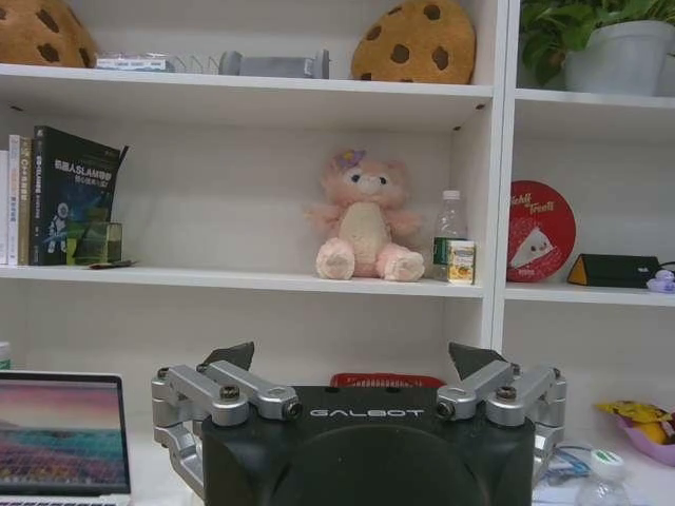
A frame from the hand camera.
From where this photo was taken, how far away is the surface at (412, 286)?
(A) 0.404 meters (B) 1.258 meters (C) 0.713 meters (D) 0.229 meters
(C) 0.713 meters

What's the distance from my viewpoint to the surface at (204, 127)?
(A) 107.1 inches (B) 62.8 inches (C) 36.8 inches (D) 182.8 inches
(C) 36.8 inches

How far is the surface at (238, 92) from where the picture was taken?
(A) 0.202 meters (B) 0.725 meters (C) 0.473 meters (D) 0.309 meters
(B) 0.725 meters

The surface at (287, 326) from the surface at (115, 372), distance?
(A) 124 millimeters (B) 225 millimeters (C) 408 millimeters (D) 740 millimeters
(C) 408 millimeters

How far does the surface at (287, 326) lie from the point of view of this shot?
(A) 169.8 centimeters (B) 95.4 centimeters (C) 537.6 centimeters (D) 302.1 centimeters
(B) 95.4 centimeters

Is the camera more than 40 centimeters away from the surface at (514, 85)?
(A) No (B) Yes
(B) Yes

